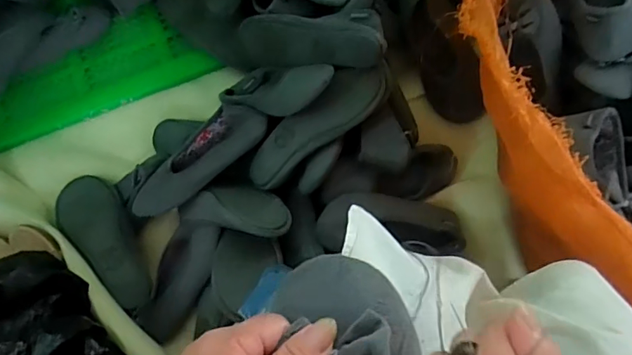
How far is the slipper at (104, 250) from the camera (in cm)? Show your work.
Edges: (63, 188), (149, 297)
Actual size across the line of sight: about 22.0 cm
Size in the image = sqrt((149 - 63)^2 + (297 - 188)^2) = 139 px
Focal length: about 490 px
Depth = focal length * actual size / size in the image = 490 * 22.0 / 139 = 77.6 cm
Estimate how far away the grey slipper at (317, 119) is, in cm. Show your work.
Edges: (255, 184), (384, 65)
Actual size across the line of sight: about 25.7 cm
Size in the image = sqrt((384 - 255)^2 + (184 - 65)^2) = 176 px
Depth = focal length * actual size / size in the image = 490 * 25.7 / 176 = 71.6 cm
